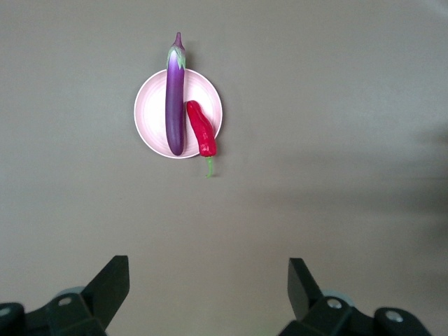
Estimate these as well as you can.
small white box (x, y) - can't see any small white box
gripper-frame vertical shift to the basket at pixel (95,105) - not in frame
